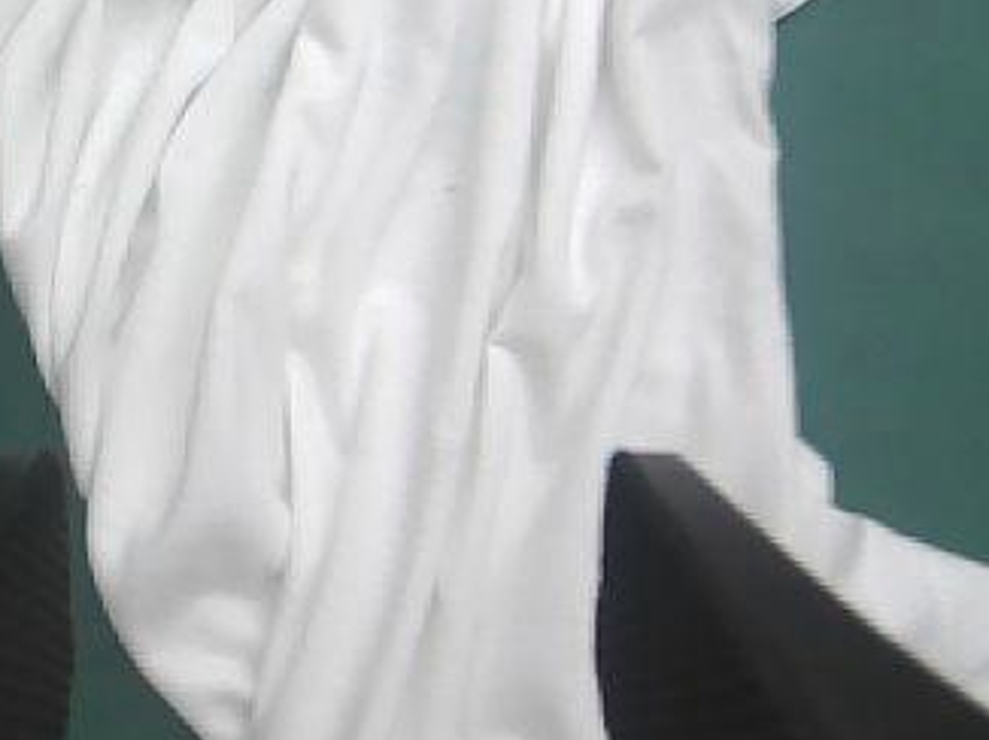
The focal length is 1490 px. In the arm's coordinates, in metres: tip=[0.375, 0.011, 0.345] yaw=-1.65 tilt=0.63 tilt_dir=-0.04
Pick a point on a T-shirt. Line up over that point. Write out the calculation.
T-shirt: at (462, 116)
Spot straight below the gripper: (332, 570)
Offset right in the picture ≈ 0.033 m
Offset up in the picture ≈ 0.117 m
Picture right, in the arm's axes = (cos(yaw), sin(yaw)) = (cos(-1.65), sin(-1.65)) = (-0.079, -0.997)
Picture up, in the arm's axes = (-sin(yaw), cos(yaw)) = (0.997, -0.079)
Move = offset right × picture right + offset up × picture up = 0.033 × (-0.079, -0.997) + 0.117 × (0.997, -0.079) = (0.114, -0.042) m
Target = tip + move = (0.375, 0.011) + (0.114, -0.042) = (0.489, -0.031) m
Length of the move = √(0.114² + (-0.042)²) = 0.121 m
Already lined up (within 0.02 m)? 0.121 ≥ 0.02, so no
